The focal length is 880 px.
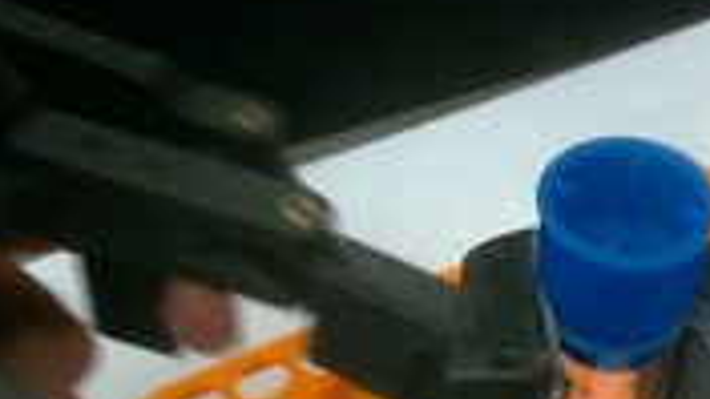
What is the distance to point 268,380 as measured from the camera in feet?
1.104

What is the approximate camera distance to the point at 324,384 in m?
0.295

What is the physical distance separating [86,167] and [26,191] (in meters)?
0.012

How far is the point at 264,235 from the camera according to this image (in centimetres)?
14.6

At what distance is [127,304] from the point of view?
0.604ft

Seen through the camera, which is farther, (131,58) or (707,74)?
(707,74)

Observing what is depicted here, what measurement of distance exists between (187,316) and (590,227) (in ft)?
0.413

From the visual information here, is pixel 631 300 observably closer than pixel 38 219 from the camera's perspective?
Yes

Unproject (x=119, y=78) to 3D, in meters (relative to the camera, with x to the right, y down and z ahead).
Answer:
(-0.040, -0.021, 0.164)

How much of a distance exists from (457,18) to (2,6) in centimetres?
104.1

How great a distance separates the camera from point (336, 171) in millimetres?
481

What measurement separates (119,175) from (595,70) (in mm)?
411

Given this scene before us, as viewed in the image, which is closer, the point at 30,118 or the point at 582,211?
the point at 582,211

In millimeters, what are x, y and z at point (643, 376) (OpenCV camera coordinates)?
(27, 16, 77)

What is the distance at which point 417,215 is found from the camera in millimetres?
434

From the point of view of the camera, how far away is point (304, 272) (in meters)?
0.145

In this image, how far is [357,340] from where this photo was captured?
143 mm

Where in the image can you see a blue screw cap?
[623, 259]
